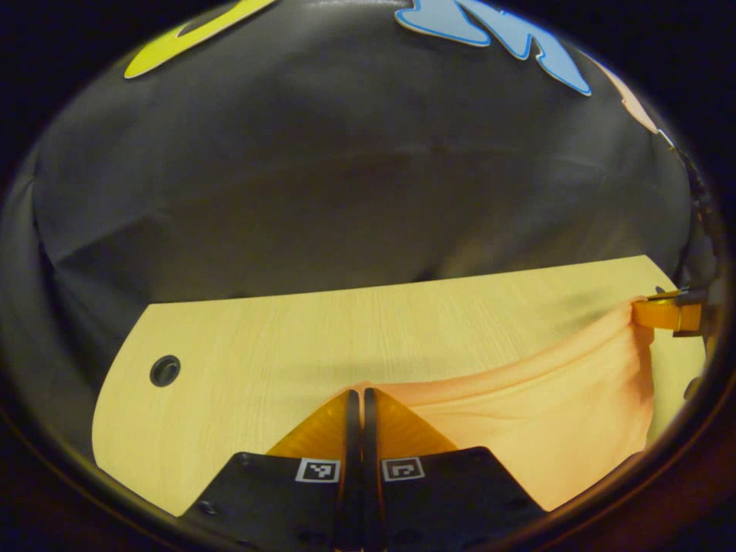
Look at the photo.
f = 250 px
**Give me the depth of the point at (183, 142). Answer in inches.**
~6.8 inches

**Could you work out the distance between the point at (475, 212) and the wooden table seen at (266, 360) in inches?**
~12.3 inches

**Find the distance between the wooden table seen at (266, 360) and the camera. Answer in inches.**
~9.1 inches

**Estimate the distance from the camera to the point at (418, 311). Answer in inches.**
~11.2 inches

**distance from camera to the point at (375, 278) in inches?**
~12.8 inches

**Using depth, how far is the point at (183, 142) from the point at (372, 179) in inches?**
~8.9 inches

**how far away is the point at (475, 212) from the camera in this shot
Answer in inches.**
~10.9 inches

